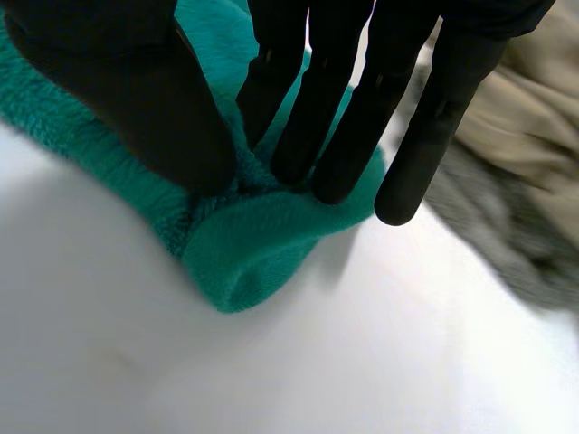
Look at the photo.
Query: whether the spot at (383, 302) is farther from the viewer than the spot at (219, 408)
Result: Yes.
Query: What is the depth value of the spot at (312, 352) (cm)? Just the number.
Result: 12.9
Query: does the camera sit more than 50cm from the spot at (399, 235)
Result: No.
